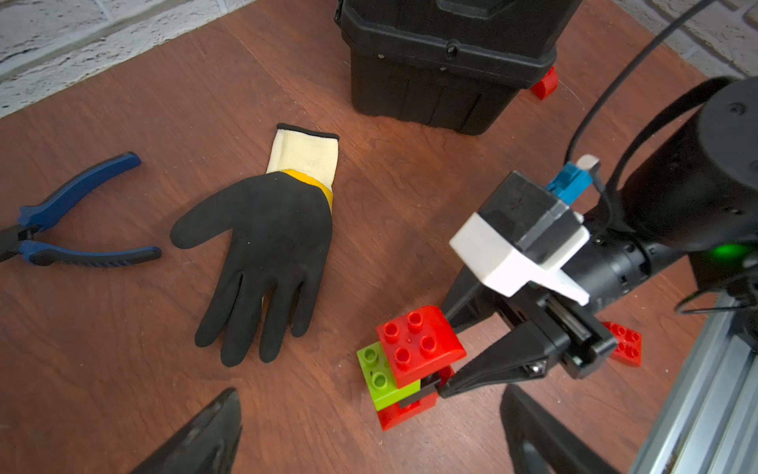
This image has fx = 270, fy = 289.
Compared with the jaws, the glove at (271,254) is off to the left.
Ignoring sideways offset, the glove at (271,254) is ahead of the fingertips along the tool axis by 17.3 centimetres.
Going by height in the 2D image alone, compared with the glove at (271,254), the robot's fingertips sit lower.
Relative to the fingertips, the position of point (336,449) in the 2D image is lower.
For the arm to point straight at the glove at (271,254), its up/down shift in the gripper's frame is 4.3 centimetres down.
